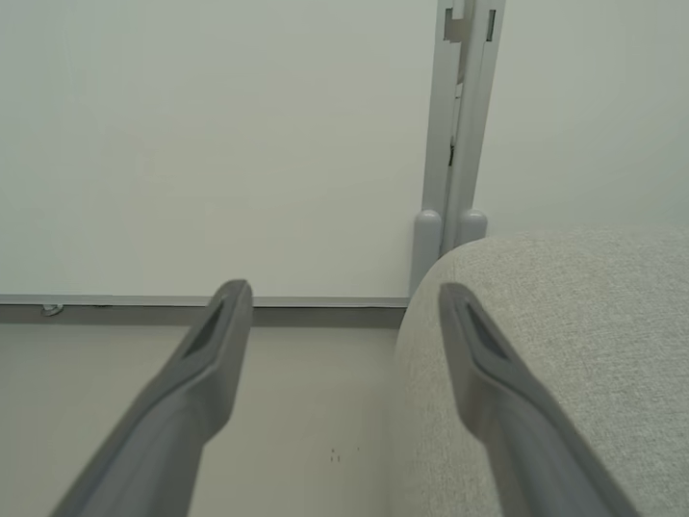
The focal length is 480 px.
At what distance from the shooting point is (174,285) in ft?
2.537

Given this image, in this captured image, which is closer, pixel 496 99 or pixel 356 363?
pixel 496 99

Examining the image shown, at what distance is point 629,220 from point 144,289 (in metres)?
0.764

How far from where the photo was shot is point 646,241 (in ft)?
1.225

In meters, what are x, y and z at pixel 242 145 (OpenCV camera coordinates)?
(-0.143, -0.157, 0.652)

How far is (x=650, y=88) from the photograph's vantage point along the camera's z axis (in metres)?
0.604

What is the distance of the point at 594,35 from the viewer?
574 millimetres

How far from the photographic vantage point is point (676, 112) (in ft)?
2.026

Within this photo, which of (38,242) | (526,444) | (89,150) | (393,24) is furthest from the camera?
(38,242)

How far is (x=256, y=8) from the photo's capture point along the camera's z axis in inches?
22.26

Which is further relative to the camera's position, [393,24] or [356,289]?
[356,289]

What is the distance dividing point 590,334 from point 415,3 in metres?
0.452

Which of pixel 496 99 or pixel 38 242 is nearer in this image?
pixel 496 99

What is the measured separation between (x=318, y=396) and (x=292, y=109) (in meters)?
0.412

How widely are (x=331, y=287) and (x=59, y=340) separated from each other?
491mm

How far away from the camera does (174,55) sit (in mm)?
591

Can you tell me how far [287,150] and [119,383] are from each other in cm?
44.5

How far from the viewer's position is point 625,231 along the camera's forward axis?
398 millimetres

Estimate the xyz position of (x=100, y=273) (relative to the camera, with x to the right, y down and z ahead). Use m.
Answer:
(-0.405, 0.026, 0.763)

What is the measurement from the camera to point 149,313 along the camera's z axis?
870mm

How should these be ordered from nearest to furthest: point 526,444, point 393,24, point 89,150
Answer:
point 526,444
point 393,24
point 89,150

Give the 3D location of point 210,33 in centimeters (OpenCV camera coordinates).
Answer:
(-16.8, -28.2, 57.9)

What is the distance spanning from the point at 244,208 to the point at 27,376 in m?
0.450
